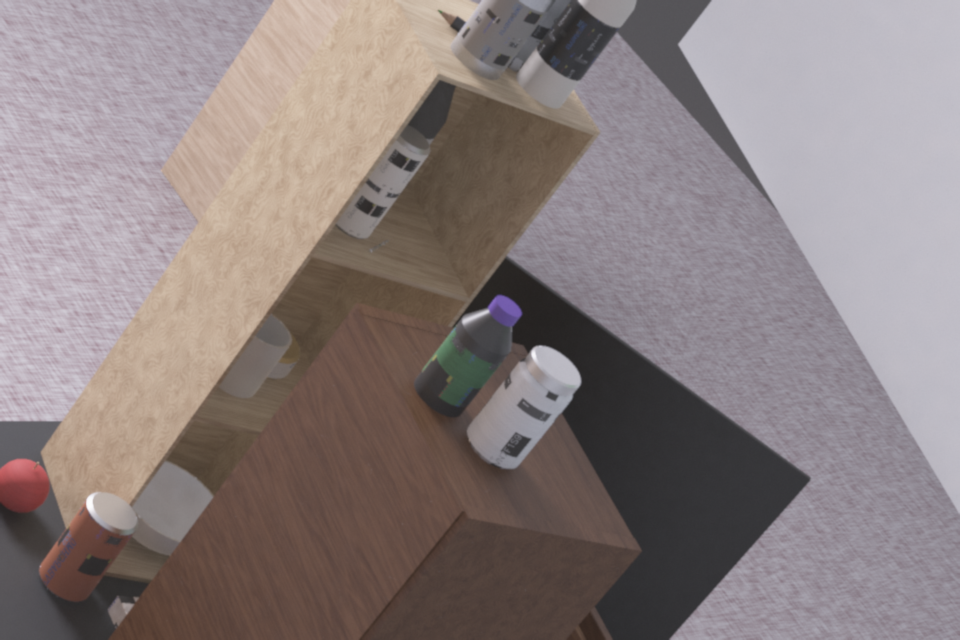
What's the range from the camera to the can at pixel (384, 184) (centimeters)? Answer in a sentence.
The estimated depth of the can at pixel (384, 184) from the camera is 266 cm.
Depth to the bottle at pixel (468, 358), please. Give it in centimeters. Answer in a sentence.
Looking through the camera, the bottle at pixel (468, 358) is about 233 cm away.
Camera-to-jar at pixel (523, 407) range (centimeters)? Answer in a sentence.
The distance from the camera to the jar at pixel (523, 407) is 230 cm.
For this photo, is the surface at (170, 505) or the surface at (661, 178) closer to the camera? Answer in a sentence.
In the comparison between the surface at (170, 505) and the surface at (661, 178), the closer to the camera is the surface at (170, 505).
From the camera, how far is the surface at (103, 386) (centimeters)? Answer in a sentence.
The surface at (103, 386) lies at roughly 288 cm from the camera.
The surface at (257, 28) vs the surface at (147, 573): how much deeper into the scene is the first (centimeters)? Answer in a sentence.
The offset in depth of the surface at (257, 28) relative to the surface at (147, 573) is 244 cm.
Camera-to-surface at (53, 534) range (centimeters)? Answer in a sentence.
Measured from the camera, the surface at (53, 534) is 285 cm away.
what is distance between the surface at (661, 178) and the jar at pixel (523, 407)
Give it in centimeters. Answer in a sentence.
As the crow flies, the surface at (661, 178) to the jar at pixel (523, 407) is 512 cm.
